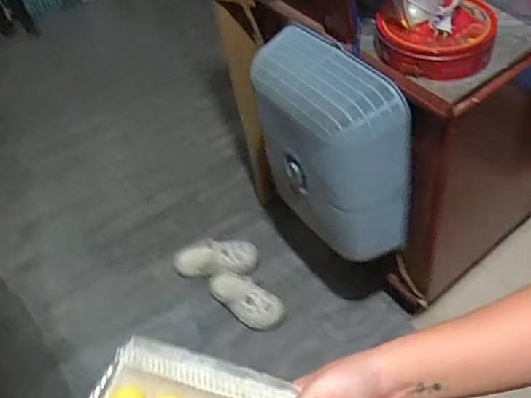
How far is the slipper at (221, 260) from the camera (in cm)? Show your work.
Opposite edges: (173, 259), (259, 255)
Real span across the line of sight ~ 27.2 cm
Span in pixels = sqrt((259 - 173)**2 + (259 - 255)**2) = 86 px
Focal length ~ 510 px
Distance from the camera = focal length * real span / span in pixels = 510 * 27.2 / 86 = 161.3 cm
